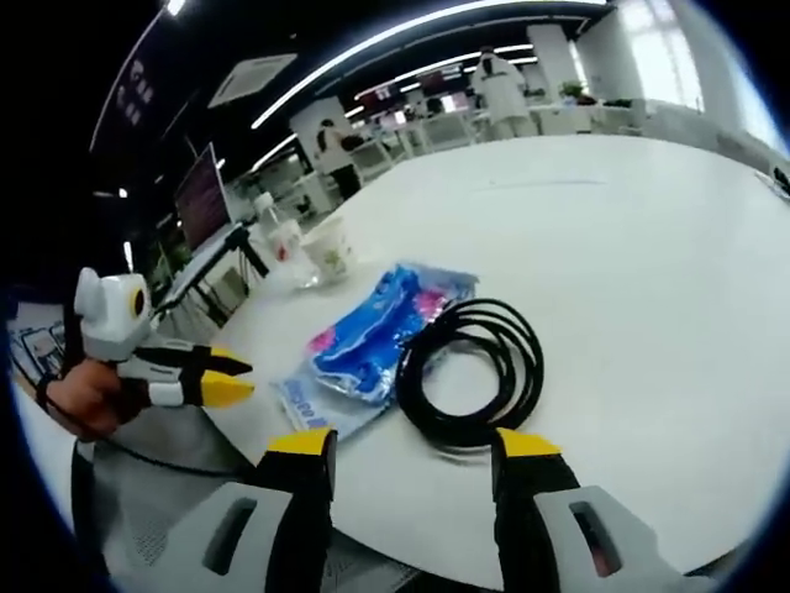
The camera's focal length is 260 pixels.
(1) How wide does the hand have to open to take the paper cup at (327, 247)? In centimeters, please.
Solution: 6.1
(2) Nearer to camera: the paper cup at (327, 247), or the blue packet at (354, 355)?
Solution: blue packet
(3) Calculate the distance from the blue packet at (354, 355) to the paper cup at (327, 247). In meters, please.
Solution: 0.198
